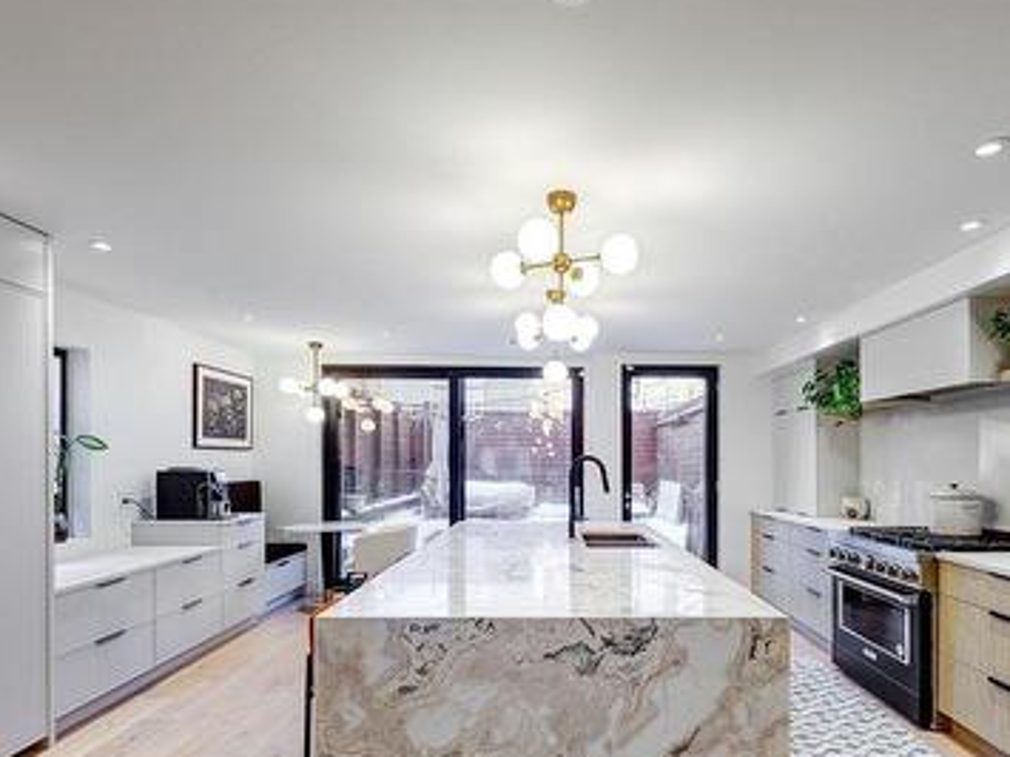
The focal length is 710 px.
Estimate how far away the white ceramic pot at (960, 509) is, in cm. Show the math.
Endpoints: (927, 509), (986, 509)
Actual size ~ 32.6 cm
Apparent size = 986 - 927 = 59 px
Distance from the camera = focal length * actual size / apparent size = 710 * 32.6 / 59 = 392.3 cm
